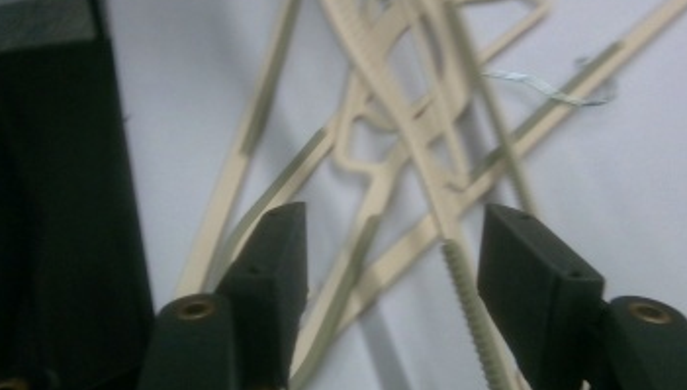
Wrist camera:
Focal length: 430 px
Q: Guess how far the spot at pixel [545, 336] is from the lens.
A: 7.2 centimetres
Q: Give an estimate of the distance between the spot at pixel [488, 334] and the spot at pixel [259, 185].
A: 13.2 centimetres
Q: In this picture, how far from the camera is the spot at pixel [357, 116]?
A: 23.7 centimetres
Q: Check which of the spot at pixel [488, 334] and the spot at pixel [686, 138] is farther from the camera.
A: The spot at pixel [686, 138]
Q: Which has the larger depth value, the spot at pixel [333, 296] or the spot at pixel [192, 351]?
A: The spot at pixel [333, 296]
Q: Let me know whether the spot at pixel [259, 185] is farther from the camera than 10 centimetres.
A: Yep
